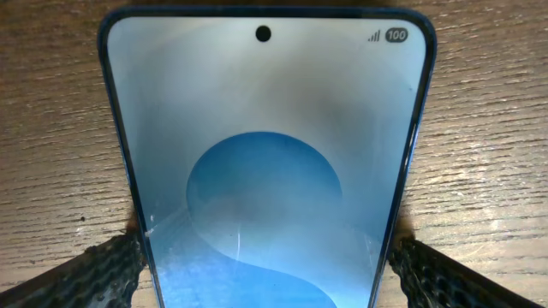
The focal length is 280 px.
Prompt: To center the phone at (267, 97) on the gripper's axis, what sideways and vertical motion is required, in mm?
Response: left: 1 and up: 54

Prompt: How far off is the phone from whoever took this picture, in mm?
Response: 71

